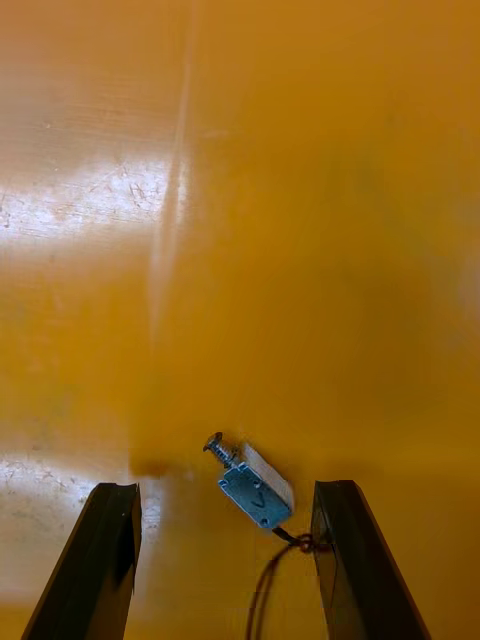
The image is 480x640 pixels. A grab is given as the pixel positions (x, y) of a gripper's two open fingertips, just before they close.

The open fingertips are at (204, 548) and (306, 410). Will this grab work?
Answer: Yes

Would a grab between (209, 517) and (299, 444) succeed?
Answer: Yes

